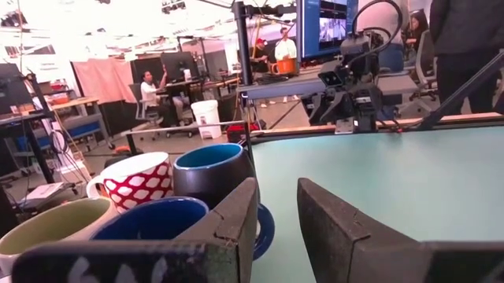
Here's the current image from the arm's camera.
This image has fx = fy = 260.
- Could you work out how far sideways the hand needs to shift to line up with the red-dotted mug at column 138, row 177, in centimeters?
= left by 14.6
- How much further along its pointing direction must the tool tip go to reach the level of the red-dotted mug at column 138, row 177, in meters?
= 0.168
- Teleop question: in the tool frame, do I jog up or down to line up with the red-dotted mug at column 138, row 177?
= down
